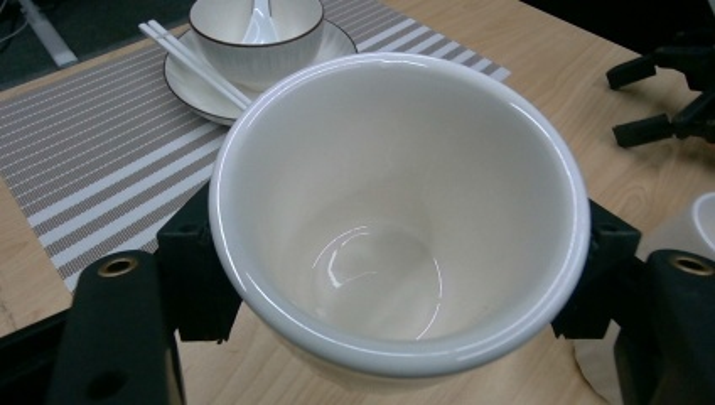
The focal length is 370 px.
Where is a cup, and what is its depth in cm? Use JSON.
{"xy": [397, 211], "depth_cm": 12.9}
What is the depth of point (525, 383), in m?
0.223
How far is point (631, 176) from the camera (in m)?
0.329
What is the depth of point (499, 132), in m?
0.093
